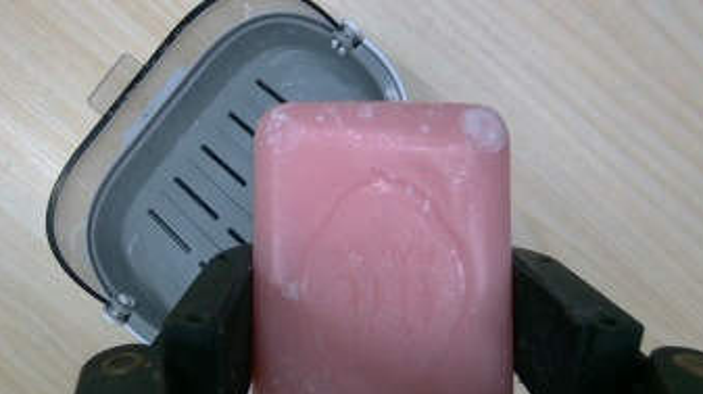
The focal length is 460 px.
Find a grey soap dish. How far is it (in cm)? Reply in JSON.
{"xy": [151, 201], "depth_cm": 17.7}
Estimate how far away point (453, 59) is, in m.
0.200
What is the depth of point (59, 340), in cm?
21.0
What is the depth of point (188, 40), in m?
0.195
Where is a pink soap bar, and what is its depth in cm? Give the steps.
Position in the image: (384, 244)
Opposite edges: (255, 291), (510, 291)
Size in the image = 510 - 255 = 255 px
Physical size ~ 4.8 cm
Distance from the camera = focal length * physical size / size in the image = 460 * 4.8 / 255 = 8.7 cm
